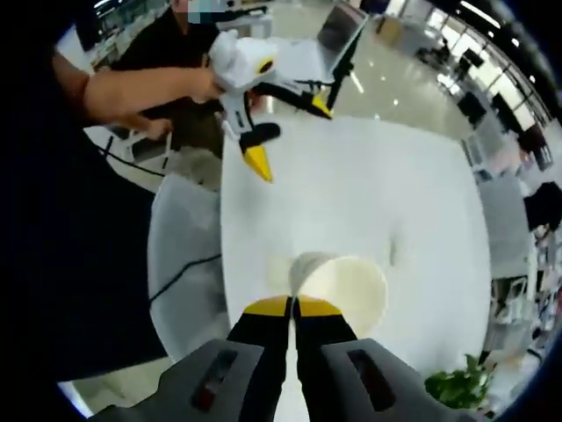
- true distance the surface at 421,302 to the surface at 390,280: 7 in
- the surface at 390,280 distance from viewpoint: 18 in
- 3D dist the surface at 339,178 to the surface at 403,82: 110 in
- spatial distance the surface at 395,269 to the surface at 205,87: 23 in
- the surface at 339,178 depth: 20 in
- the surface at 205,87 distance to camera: 7 in
